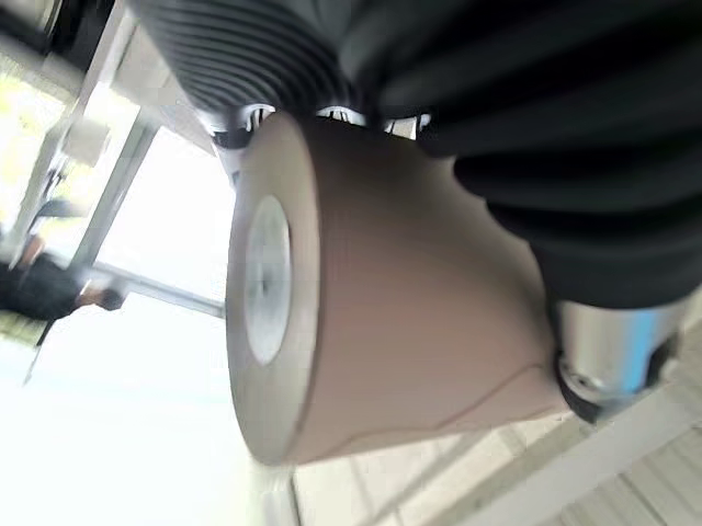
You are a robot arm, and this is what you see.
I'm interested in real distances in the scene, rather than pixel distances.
Let me check the distance from point column 387, row 362 to point column 479, row 427.
=> 4.3 centimeters
From where this photo was taken, how far away is point column 295, row 340?
=> 7.0 centimeters
What is the distance between point column 295, row 340 and point column 565, row 263, measured point to point?
=> 5.8 centimeters
So how far away from us is point column 479, row 427 in this picture?
=> 9.6 centimeters
camera to point column 565, row 263 distance pls
=> 7.2 centimeters
how far away is point column 174, row 64 from the camera in this shot
=> 8.1 centimeters
